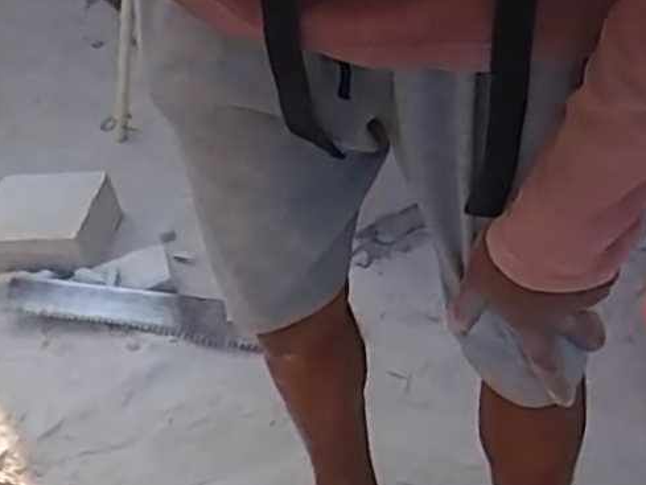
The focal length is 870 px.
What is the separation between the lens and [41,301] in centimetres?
132.9

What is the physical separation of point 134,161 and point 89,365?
498 millimetres

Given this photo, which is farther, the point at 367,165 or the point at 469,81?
the point at 367,165

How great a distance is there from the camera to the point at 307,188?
646mm

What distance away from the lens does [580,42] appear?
0.511 meters

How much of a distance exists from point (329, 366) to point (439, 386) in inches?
17.30

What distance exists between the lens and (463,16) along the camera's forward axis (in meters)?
0.505

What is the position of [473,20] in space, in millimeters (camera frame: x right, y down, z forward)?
(88, -130, 508)

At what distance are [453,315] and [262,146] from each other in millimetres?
189

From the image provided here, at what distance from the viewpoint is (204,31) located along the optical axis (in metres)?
0.568

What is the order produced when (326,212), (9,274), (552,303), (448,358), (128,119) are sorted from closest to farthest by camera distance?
1. (552,303)
2. (326,212)
3. (448,358)
4. (9,274)
5. (128,119)

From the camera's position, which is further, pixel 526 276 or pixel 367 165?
pixel 367 165

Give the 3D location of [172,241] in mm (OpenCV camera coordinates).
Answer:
(-254, -2, 1458)

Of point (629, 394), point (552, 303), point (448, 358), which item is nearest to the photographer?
point (552, 303)

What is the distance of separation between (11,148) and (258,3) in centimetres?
134.8

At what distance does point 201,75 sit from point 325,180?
0.121 meters

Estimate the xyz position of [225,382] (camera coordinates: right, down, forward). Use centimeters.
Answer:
(-13.9, 19.9, 122.8)

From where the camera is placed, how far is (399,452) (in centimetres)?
113.4

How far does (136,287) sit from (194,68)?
0.795 meters

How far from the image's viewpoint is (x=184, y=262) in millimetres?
1376

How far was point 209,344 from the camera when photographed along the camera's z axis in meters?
1.265

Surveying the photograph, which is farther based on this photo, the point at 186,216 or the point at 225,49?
the point at 186,216

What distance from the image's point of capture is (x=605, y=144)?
0.482 metres
